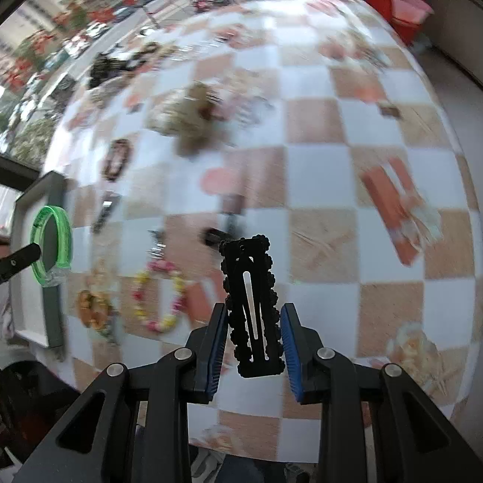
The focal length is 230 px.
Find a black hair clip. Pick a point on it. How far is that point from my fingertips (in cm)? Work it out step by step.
Where the fingertips would meet: at (255, 316), depth ≈ 12.9 cm
Black hair clip: at (243, 255), depth ≈ 12.1 cm
Ahead = object depth − fingertip depth = 12.1 − 12.9 = -0.8 cm
Right of the fingertips ≈ -0.6 cm
Down from the fingertips ≈ -3.5 cm
Straight-line distance = √(ahead² + right² + down²) = √((-0.8)² + (-0.6)² + (-3.5)²) = 3.6 cm
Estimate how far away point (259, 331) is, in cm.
11.8
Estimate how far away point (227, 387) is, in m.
0.21
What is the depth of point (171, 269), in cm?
23.7
